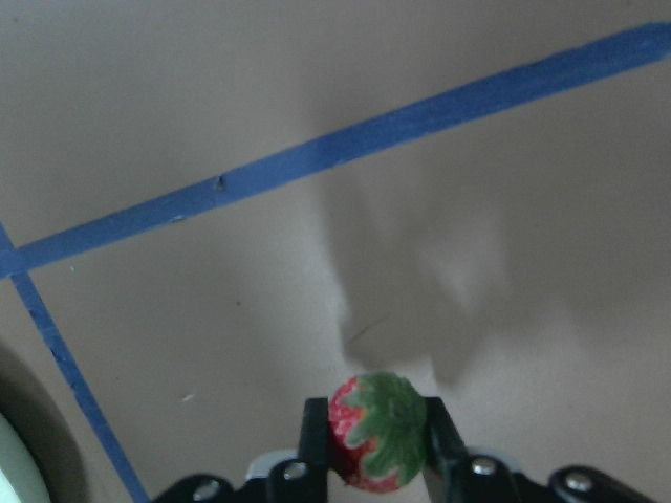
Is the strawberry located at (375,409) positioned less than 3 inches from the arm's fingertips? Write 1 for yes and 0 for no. 1
